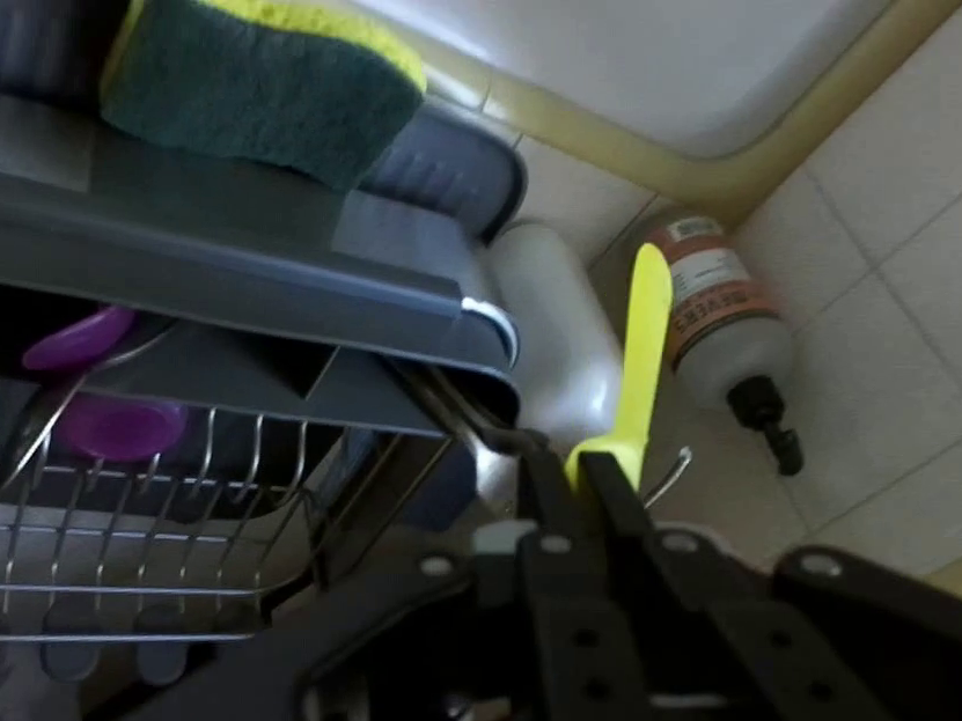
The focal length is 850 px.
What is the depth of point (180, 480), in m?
0.574
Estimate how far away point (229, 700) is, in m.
0.093
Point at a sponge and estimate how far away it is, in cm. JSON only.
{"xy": [281, 85], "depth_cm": 34.0}
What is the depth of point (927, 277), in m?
0.452
